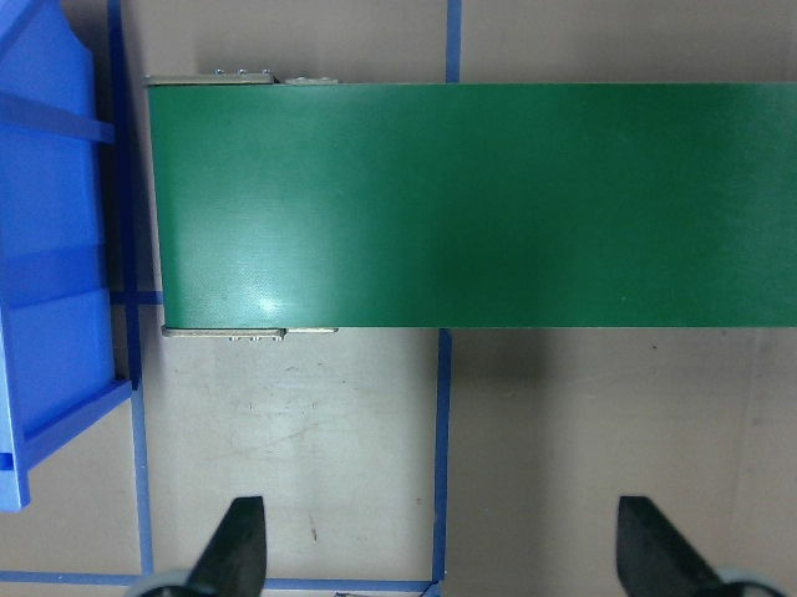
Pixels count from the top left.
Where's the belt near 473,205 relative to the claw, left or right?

right

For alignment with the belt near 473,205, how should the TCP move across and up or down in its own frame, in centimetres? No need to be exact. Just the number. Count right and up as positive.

(3, 9)

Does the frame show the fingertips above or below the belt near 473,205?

below

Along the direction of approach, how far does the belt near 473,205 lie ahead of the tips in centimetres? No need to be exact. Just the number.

21

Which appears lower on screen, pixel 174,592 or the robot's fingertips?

pixel 174,592

